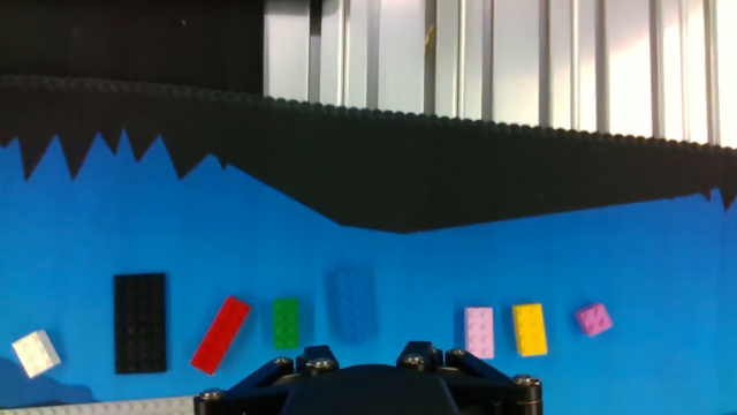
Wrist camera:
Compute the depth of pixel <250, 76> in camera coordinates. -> approximately 14.1 inches
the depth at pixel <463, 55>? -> approximately 14.5 inches
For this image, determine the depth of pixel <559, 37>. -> approximately 14.7 inches
